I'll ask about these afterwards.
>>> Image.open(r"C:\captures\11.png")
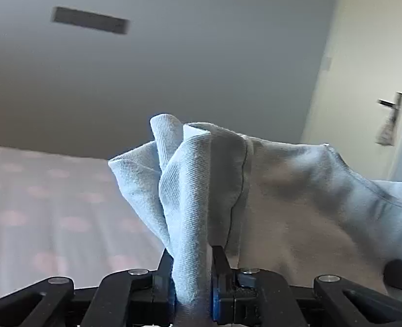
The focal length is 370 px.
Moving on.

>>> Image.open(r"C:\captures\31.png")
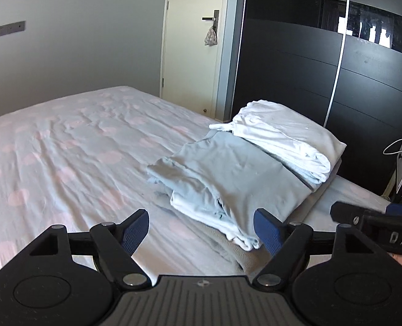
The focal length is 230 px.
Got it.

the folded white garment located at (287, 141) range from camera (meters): 0.51
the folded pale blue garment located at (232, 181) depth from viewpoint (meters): 0.42
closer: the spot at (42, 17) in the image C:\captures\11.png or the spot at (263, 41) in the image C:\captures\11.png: spot at (42, 17) in the image C:\captures\11.png
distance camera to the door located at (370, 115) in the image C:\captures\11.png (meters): 2.18
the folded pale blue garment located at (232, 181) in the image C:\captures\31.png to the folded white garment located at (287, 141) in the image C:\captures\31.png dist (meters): 0.19
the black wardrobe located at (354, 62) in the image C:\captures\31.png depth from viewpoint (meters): 1.14
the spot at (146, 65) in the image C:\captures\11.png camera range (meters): 2.07
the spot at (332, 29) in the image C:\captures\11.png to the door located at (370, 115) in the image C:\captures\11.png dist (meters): 0.80
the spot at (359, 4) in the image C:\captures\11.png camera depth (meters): 2.29
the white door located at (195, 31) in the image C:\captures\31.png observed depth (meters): 1.89
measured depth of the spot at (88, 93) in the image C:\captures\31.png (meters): 1.19
